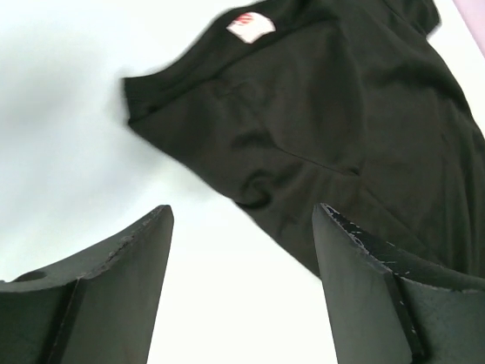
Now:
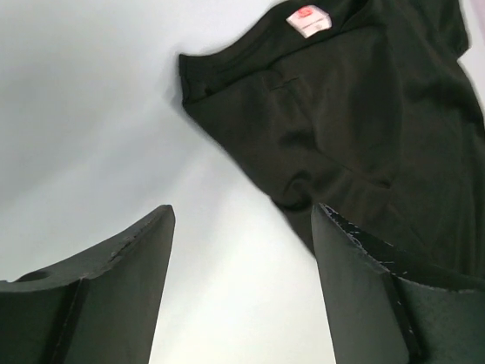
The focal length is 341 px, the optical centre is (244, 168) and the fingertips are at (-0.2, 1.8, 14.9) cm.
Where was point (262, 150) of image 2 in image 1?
[215, 155]
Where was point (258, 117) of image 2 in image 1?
[206, 125]
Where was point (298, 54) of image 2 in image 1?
[245, 60]
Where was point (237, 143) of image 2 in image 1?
[189, 152]
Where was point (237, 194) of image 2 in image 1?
[195, 200]
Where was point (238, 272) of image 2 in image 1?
[205, 272]
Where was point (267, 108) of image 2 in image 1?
[216, 115]
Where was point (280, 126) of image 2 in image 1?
[230, 131]
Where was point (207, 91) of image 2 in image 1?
[151, 108]
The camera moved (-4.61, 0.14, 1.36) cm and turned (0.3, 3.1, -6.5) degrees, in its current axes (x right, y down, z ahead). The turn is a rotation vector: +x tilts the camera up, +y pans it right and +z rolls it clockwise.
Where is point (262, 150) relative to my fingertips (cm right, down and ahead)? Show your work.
Same point in image 1: (215, 155)
Lens distortion: small
Corrected for the turn = (215, 155) rotated by (-0.3, -3.1, 6.5) degrees = (198, 152)
Disparity in x = 198 − 262 = -64 px
Pixels from centre = 198 − 244 = -46 px
Depth = (focal length × move right − pixels from centre × move ahead) / disparity = (341 × (-4.61) − (-46) × 1.36) / (-64) = (-1572.01 − (-62.56)) / (-64) = -1509.45 / (-64) = 23.6 cm
Right of the camera = (x − centre x) × depth / focal length = (262 − 244) × 23.6 / 341 = 1.2 cm
Down from the camera = (y − centre y) × depth / focal length = (150 − 168) × 23.6 / 341 = -1.2 cm
Offset = (right, down, depth) − fingertips = (1.2, -1.2, 23.6) − (-0.2, 1.8, 14.9) = (1.4, -3.0, 8.7) cm
Between the fingers? no
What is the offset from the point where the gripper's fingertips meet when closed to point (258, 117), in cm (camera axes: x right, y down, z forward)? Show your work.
Same point in image 1: (206, 125)
Lens distortion: small
Corrected for the turn = (206, 125) rotated by (-0.3, -3.1, 6.5) degrees = (192, 121)
Disparity in x = 192 − 258 = -66 px
Pixels from centre = 192 − 244 = -52 px
Depth = (focal length × move right − pixels from centre × move ahead) / disparity = (341 × (-4.61) − (-52) × 1.36) / (-66) = (-1572.01 − (-70.72)) / (-66) = -1501.29 / (-66) = 22.7 cm
Right of the camera = (x − centre x) × depth / focal length = (258 − 244) × 22.7 / 341 = 0.9 cm
Down from the camera = (y − centre y) × depth / focal length = (117 − 168) × 22.7 / 341 = -3.4 cm
Offset = (right, down, depth) − fingertips = (0.9, -3.4, 22.7) − (-0.2, 1.8, 14.9) = (1.1, -5.2, 7.8) cm
Between the fingers? no
